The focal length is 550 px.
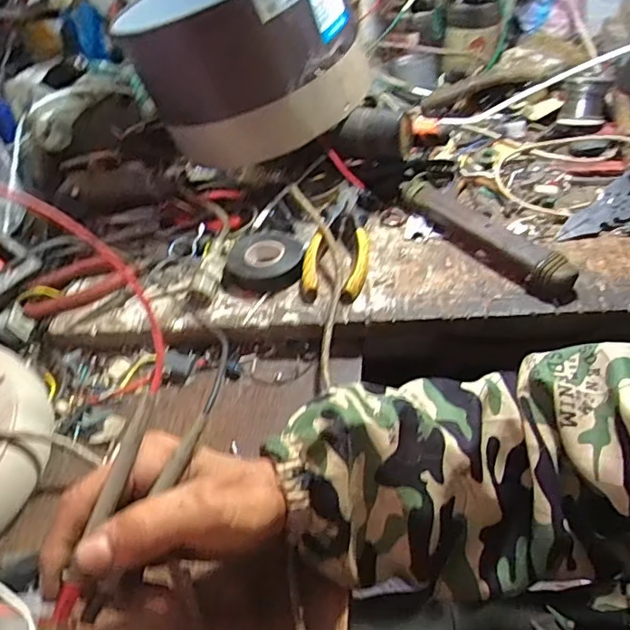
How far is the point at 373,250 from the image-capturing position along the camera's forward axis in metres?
0.564

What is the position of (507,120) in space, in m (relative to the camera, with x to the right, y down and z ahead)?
(0.250, -0.249, 0.729)

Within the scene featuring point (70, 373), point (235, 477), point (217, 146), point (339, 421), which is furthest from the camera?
point (217, 146)

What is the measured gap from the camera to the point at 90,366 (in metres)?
0.516

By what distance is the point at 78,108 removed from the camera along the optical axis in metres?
0.707

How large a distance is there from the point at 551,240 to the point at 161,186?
0.421 m

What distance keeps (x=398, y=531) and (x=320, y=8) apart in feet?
1.536

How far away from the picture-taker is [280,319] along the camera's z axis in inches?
19.60

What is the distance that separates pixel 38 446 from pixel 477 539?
1.097ft

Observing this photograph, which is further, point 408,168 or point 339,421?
point 408,168

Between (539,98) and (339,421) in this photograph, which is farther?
(539,98)

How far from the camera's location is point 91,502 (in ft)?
0.872

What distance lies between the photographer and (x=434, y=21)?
0.824 metres

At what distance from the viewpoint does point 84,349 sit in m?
0.528

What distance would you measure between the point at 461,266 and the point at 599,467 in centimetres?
23.6

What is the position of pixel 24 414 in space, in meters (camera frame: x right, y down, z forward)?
(-0.224, 0.078, 0.433)

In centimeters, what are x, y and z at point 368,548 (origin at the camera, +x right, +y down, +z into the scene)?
(3.5, 15.1, 34.3)

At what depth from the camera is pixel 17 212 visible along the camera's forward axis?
24.63 inches

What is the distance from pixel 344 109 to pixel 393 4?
36.1cm

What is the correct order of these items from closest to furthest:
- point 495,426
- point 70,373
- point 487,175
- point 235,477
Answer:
1. point 235,477
2. point 495,426
3. point 70,373
4. point 487,175

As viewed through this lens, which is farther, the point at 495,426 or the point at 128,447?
the point at 495,426

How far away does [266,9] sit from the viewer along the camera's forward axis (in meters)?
0.506

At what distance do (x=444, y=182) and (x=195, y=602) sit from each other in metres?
0.493
